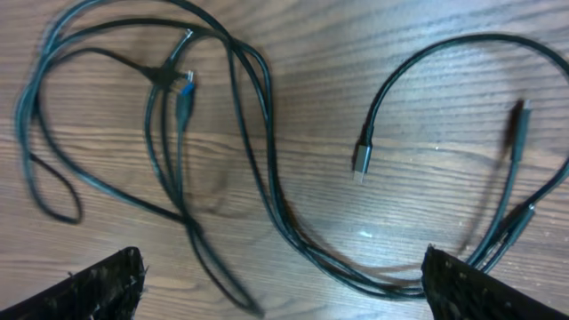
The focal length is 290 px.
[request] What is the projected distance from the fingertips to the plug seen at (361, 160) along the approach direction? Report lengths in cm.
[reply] To be level with the plug seen at (361, 160), the gripper must still advance 12.9 centimeters.
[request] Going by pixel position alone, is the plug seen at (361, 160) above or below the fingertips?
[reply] In the picture, the plug seen at (361, 160) is above the fingertips.
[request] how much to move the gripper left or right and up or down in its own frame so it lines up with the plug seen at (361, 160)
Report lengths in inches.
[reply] Aligning the claw with the plug seen at (361, 160) in the tool frame takes 2.3 inches to the right and 1.0 inches down.
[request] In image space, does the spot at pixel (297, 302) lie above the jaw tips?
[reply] No.
